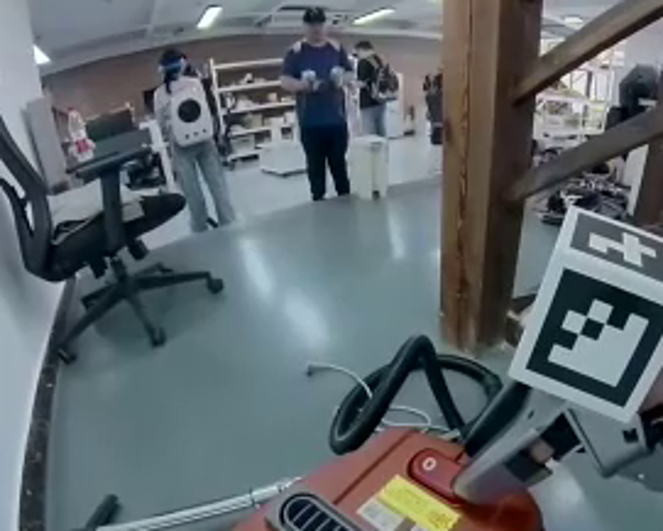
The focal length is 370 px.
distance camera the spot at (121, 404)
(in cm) The camera is 105.0 cm from the spot at (121, 404).
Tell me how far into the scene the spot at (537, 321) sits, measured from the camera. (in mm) Approximately 142 mm.
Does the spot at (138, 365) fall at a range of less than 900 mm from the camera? No
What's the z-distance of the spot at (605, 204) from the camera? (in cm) Roughly 188.4 cm.
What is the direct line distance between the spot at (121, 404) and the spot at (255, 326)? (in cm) They're about 50.6 cm apart.
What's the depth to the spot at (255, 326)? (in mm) Depth: 1329 mm.
